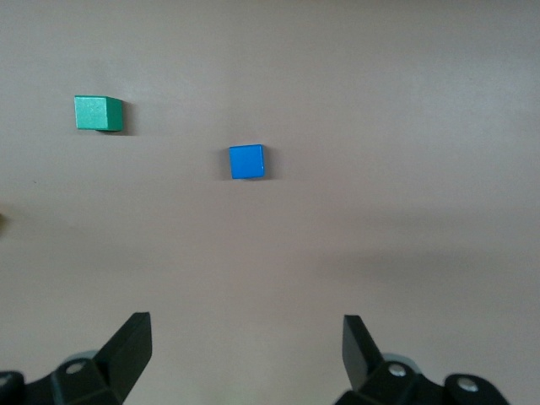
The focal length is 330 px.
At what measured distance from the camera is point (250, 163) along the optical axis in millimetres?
504

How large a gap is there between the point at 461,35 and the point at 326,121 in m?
0.25

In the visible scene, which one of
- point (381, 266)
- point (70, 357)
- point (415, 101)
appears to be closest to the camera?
point (415, 101)

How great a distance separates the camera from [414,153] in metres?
0.55

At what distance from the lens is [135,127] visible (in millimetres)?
542

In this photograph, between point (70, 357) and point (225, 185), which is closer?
point (225, 185)

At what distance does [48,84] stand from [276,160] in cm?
39.3

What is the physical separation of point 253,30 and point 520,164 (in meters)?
0.49

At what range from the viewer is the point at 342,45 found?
51.5 cm

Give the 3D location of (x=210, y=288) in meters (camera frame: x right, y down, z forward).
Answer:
(-0.112, 0.155, 0.595)

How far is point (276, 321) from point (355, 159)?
0.33 metres

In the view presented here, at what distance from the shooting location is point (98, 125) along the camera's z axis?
0.49 m

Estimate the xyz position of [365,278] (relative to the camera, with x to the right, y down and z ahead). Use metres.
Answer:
(0.169, 0.134, 0.588)

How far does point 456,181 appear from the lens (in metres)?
0.55

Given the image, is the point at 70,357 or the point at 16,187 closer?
the point at 16,187

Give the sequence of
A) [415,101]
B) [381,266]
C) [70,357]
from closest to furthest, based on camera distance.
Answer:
[415,101] < [381,266] < [70,357]

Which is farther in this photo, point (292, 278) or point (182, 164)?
point (292, 278)

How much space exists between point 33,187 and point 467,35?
76.4cm

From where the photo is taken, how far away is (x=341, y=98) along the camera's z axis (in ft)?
1.74

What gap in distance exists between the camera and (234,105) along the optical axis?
53.4cm

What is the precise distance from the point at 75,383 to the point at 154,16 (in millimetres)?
553

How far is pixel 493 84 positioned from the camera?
524mm

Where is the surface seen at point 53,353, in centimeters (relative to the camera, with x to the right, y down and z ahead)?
(-42.1, 28.9, 62.3)
